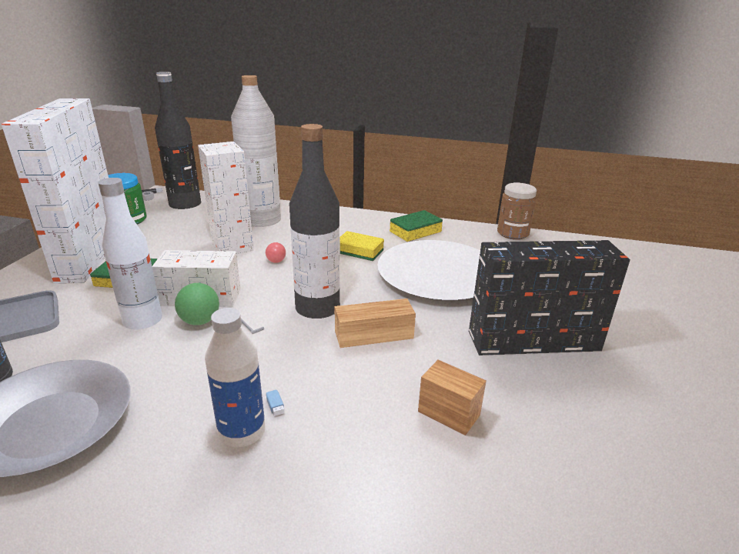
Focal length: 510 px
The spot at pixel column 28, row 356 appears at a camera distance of 29.0 in.
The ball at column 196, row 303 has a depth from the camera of 30.5 in.
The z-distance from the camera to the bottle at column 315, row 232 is 29.9 in.
